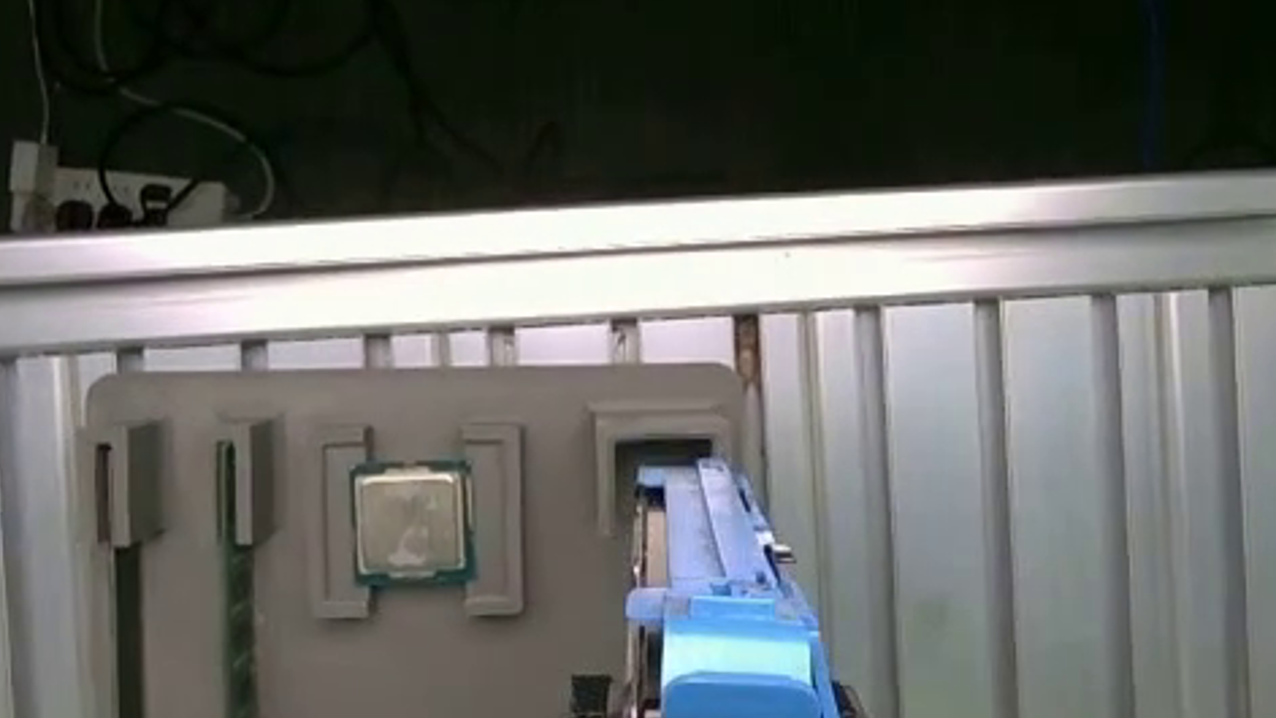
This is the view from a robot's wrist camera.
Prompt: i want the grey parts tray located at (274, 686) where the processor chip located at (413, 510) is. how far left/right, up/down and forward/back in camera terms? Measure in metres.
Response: 0.047 right, then 0.058 up, then 0.011 back

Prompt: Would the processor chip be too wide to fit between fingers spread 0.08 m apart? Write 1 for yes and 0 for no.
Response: 0

